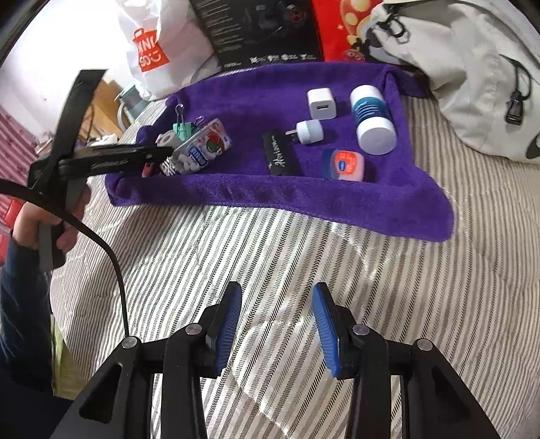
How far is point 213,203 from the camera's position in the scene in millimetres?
210

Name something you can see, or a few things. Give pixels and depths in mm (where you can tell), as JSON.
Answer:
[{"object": "grey backpack", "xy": [478, 68]}, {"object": "white charger cube", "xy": [322, 103], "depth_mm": 203}]

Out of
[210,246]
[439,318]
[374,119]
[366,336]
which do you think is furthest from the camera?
[210,246]

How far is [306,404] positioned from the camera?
110mm

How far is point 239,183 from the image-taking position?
0.170m

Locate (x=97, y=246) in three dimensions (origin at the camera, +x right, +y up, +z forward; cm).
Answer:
(-26.6, -3.7, 25.8)

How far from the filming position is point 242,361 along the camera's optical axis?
13.8 cm

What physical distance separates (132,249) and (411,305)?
28.9 centimetres

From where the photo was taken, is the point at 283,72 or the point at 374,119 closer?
the point at 374,119

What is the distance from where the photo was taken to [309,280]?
156mm

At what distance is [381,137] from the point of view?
0.530 feet

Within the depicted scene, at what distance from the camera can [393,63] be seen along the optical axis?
0.218 m

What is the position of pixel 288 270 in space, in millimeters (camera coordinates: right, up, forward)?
(14, -39, 163)

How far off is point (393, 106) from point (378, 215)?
123 millimetres

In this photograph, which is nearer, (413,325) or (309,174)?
(413,325)

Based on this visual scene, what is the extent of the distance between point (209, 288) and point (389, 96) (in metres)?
0.264

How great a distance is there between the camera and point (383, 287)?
136mm

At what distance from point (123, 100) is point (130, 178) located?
0.429 metres
